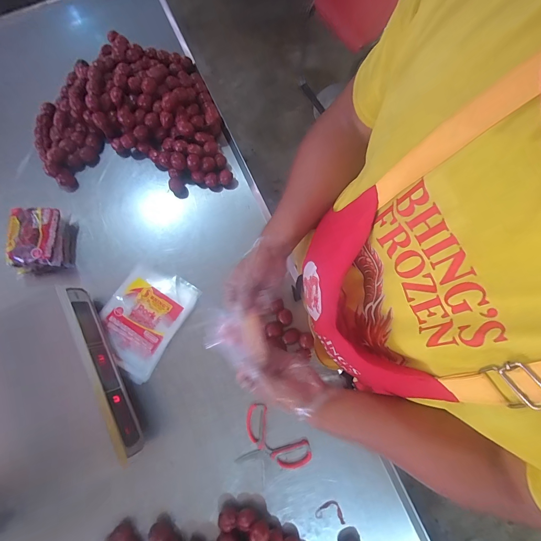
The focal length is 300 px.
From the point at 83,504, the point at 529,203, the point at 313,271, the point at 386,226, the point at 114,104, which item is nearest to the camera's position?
the point at 529,203

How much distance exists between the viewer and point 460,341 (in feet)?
0.753

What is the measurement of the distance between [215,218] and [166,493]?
57.7cm

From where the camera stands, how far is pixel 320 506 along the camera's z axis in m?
0.563

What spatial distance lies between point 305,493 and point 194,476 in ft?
0.711

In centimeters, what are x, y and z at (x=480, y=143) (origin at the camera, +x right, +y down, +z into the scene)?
(13.8, -8.3, 19.3)

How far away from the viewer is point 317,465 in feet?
1.890

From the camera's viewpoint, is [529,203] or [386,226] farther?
[386,226]

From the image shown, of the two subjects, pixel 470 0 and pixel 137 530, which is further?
pixel 137 530

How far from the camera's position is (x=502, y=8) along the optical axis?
0.184m

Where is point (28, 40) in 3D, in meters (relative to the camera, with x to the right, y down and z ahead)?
(-0.796, -0.758, 0.971)

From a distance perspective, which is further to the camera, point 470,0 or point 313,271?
point 313,271

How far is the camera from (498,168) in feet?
0.616

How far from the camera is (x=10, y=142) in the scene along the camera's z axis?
1.303 meters

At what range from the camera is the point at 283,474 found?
574mm

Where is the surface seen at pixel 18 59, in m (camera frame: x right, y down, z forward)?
(-0.875, -0.733, 1.026)

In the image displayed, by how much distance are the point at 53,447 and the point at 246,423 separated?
1.238 ft

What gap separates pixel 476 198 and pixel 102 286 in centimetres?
69.7

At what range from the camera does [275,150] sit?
57.68 inches

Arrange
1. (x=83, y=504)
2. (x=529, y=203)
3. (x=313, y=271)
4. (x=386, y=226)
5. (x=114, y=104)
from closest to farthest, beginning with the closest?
(x=529, y=203) < (x=386, y=226) < (x=313, y=271) < (x=83, y=504) < (x=114, y=104)

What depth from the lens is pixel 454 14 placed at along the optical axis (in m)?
0.207

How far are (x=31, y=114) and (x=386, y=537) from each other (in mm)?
1853

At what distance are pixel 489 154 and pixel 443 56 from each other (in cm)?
8.9
